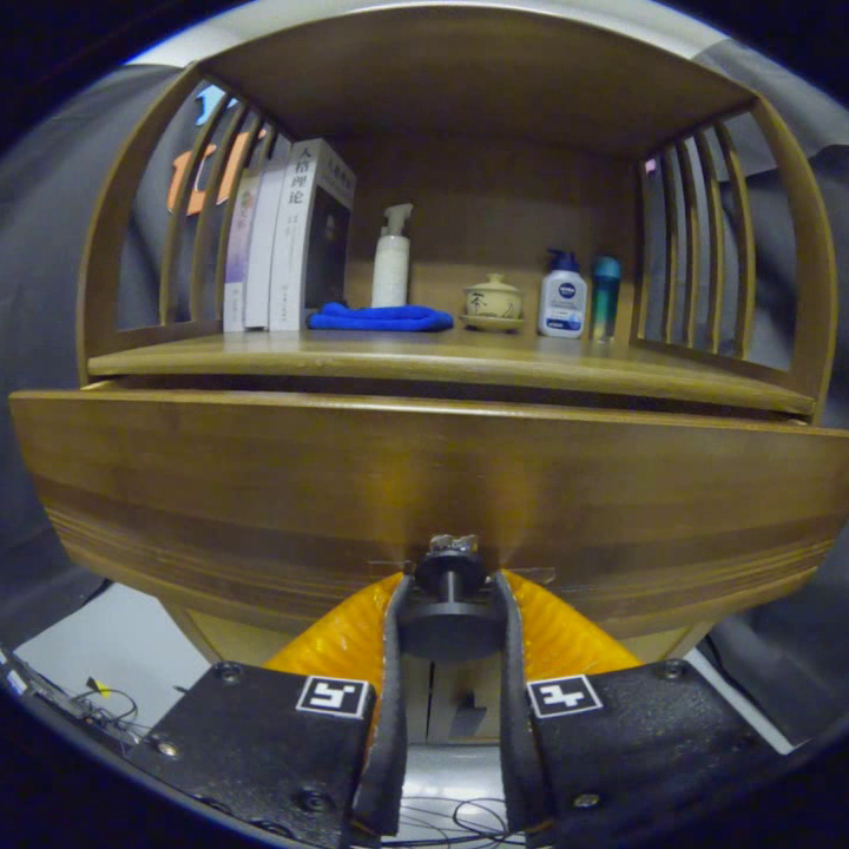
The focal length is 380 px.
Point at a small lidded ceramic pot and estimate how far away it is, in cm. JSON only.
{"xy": [493, 301], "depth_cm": 42.9}
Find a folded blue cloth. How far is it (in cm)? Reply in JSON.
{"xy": [380, 317], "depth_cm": 38.0}
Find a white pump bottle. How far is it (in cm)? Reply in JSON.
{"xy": [564, 297], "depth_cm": 46.4}
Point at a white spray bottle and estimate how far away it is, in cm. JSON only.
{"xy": [392, 260], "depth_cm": 43.6}
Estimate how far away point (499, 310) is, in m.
0.433
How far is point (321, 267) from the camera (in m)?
0.389
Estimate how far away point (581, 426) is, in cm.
13.0
